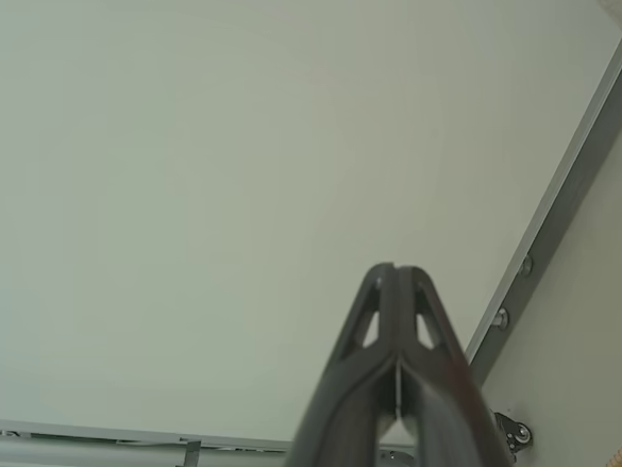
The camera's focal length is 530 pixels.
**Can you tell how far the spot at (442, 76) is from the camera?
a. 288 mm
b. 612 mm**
b.

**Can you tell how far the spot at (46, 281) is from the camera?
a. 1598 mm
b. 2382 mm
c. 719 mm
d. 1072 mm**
c.

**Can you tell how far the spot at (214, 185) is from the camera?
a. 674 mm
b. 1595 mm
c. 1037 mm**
a.

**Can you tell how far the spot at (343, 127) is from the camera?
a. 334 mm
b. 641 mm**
b.

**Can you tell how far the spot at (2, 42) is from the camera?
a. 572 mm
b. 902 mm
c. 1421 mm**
a.

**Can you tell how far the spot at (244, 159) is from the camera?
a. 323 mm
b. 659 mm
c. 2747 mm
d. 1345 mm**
b.

